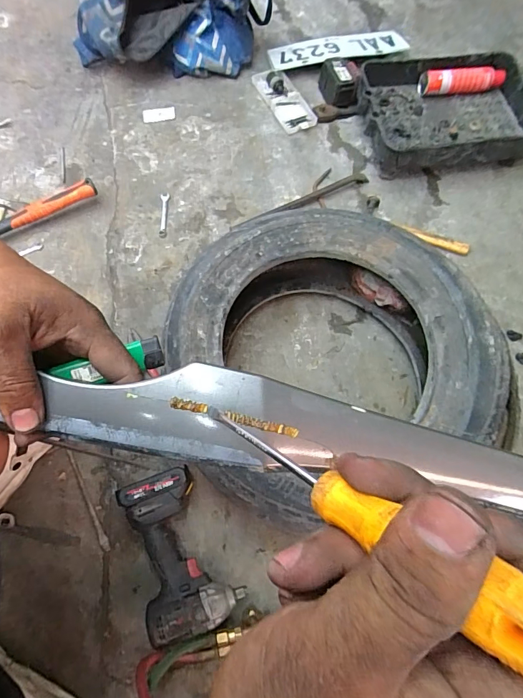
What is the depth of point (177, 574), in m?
0.574
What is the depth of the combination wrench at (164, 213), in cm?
93.2
